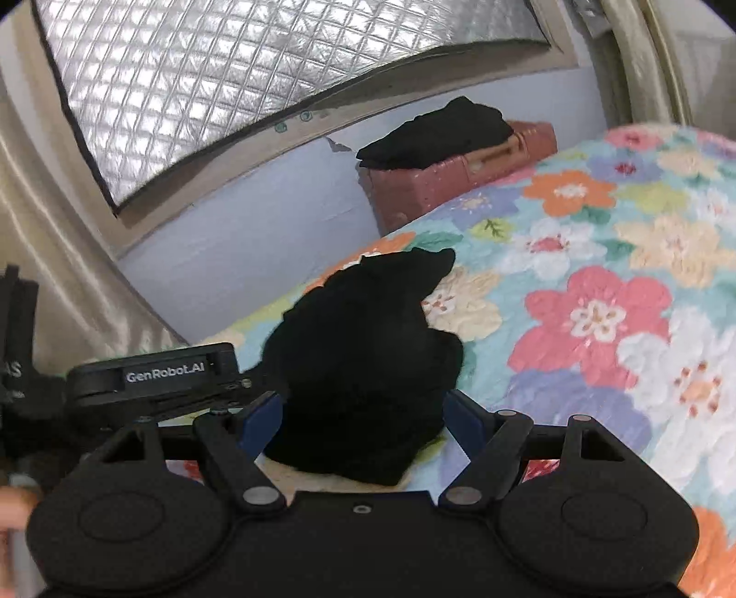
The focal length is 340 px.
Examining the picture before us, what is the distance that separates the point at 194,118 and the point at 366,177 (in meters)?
0.451

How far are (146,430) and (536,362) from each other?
0.283 m

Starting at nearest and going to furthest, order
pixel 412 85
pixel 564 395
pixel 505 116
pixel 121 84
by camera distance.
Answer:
1. pixel 564 395
2. pixel 121 84
3. pixel 412 85
4. pixel 505 116

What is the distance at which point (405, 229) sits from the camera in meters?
0.543

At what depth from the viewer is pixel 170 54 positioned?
0.535 m

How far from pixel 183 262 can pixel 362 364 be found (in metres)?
0.694

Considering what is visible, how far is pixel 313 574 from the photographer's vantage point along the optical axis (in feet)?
0.129

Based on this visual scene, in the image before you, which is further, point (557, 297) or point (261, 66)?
point (261, 66)

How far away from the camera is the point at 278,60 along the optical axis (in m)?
0.620

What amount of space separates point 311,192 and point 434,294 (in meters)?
0.557

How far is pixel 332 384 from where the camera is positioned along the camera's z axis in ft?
0.978

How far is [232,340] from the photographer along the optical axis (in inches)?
19.39

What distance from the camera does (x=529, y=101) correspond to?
0.855 meters

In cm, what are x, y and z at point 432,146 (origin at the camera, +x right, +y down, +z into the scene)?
(13.3, -32.1, 56.8)

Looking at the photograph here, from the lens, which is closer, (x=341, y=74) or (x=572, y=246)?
(x=572, y=246)

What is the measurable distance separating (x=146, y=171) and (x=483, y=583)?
0.868 m

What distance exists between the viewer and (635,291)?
10.17 inches

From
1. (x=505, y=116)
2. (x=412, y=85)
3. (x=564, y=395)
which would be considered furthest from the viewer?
(x=505, y=116)

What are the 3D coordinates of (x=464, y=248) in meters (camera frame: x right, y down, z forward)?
(0.139, -0.095, 0.440)

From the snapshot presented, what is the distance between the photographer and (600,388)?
0.218 m

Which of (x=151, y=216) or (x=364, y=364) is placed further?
(x=151, y=216)

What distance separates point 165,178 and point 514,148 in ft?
2.568

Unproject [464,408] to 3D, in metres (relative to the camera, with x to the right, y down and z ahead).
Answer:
(0.036, 0.031, 0.113)
